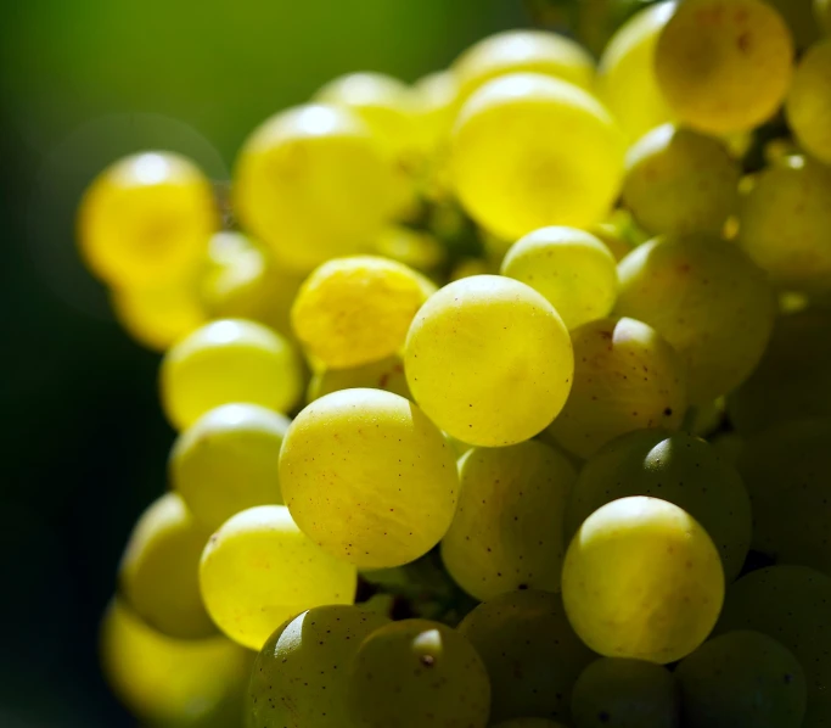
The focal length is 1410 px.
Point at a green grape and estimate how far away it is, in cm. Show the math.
Location: (369, 477)
Edge pixels: (303, 410), (434, 544)
Size in the image = sqrt((434 - 303)**2 + (544 - 410)**2) = 187 px
Actual size ~ 1.4 cm
Distance = focal length * actual size / size in the image = 1410 * 1.4 / 187 = 10.6 cm
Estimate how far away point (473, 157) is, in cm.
13.7
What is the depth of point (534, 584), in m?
0.116
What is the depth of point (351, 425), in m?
0.109
